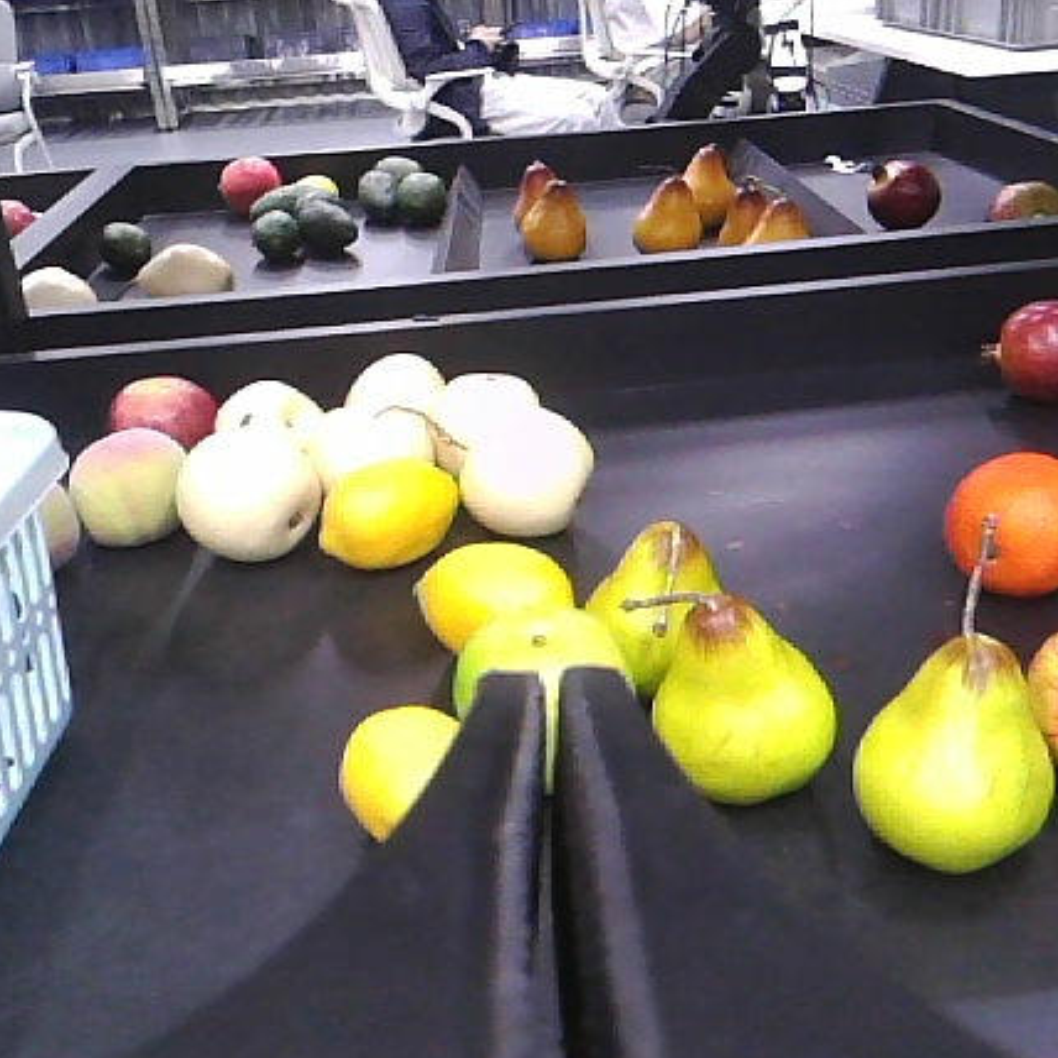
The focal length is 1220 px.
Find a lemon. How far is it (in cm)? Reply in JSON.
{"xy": [389, 510], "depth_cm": 71.6}
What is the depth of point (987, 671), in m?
0.47
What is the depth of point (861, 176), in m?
1.63
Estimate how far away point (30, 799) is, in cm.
56.2
